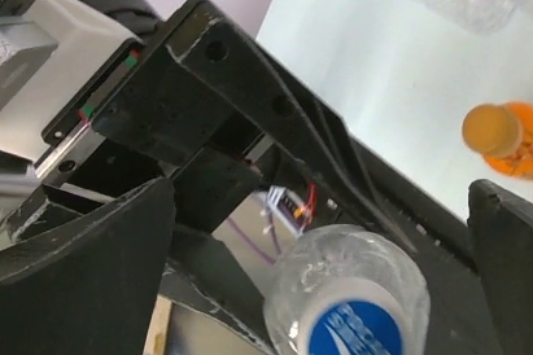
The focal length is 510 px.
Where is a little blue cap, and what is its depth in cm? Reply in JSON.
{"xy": [353, 343], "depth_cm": 12.8}
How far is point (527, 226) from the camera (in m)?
0.10
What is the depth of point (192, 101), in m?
0.19
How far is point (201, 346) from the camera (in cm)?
81.3
